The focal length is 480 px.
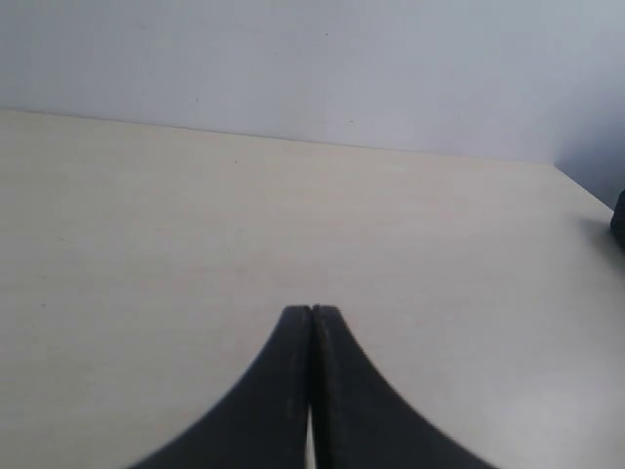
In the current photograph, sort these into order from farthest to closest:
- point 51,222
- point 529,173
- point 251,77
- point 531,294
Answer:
point 529,173, point 251,77, point 531,294, point 51,222

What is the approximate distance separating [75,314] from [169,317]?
69 millimetres

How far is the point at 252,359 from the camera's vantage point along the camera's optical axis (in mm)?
387

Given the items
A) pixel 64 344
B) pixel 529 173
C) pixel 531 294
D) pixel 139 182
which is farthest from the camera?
pixel 529 173

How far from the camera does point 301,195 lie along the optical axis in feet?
2.006

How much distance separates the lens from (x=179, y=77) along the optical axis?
608mm

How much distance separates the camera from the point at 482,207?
29.68 inches

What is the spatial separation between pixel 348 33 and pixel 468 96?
269 mm

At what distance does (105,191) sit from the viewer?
496 millimetres

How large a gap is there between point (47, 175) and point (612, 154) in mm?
1123

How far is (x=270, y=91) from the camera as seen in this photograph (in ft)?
2.194

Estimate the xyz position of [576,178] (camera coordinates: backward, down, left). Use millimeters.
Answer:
(-1098, -78, -601)

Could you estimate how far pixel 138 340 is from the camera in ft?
1.204

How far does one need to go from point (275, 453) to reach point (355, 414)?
0.63 inches

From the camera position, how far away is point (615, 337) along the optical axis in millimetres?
578

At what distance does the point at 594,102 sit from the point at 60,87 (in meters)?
0.927

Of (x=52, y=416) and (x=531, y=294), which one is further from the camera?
(x=531, y=294)

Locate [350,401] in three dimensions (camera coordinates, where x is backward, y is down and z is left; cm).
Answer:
(-7.6, 3.0, -0.6)

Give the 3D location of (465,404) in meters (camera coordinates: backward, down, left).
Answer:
(-0.421, 0.166, -0.134)

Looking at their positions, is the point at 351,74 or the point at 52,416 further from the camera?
the point at 351,74

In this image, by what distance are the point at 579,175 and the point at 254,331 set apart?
3.163 ft

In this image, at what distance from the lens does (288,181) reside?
0.630m

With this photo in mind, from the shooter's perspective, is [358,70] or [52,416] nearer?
[52,416]
